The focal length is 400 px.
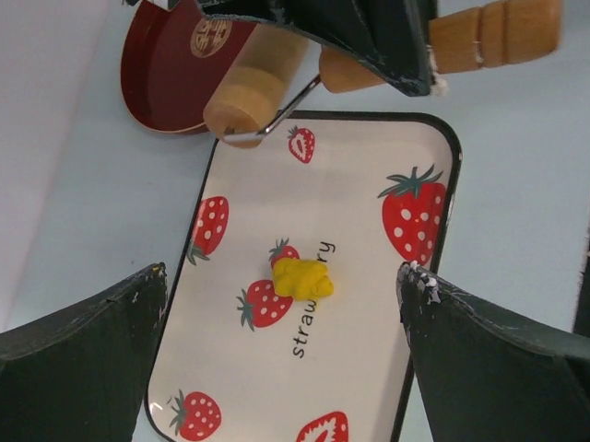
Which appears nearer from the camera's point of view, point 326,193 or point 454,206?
point 454,206

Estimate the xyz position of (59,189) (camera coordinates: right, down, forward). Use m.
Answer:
(-0.375, -0.051, 0.619)

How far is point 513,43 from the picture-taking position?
186mm

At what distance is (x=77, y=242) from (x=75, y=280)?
55 mm

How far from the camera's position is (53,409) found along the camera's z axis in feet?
0.247

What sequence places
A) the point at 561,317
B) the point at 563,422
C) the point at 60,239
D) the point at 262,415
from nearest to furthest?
the point at 563,422
the point at 561,317
the point at 262,415
the point at 60,239

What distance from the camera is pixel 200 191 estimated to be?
1.488 ft

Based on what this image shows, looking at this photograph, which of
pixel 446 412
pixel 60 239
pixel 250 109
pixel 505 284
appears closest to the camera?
pixel 446 412

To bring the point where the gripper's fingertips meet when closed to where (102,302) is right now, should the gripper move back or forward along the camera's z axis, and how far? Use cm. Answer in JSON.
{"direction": "back", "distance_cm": 4.7}

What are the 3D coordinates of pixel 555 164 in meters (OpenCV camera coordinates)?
(0.195, -0.043, 0.300)

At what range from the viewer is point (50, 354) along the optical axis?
0.244ft

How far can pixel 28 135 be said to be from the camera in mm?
596

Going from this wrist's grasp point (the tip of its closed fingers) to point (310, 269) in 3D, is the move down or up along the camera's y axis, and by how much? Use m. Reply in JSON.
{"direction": "down", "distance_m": 0.023}

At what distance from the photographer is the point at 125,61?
1.858 feet

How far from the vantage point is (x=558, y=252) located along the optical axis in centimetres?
28.7

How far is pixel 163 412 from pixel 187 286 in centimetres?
13.5

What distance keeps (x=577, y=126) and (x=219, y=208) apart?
335mm

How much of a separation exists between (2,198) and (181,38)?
35.8cm

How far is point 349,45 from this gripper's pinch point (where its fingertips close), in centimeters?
12.3

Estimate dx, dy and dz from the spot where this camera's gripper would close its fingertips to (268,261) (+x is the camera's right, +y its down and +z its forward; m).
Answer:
(-0.021, 0.021, 0.249)

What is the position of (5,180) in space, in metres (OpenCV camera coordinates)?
(-0.435, -0.061, 0.579)

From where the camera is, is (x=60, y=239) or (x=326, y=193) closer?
(x=326, y=193)

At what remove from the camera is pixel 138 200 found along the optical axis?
519mm

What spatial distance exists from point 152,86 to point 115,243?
0.749 feet

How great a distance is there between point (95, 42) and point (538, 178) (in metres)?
0.694

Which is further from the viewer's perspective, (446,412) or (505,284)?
(505,284)

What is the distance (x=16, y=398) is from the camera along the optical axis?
65 millimetres
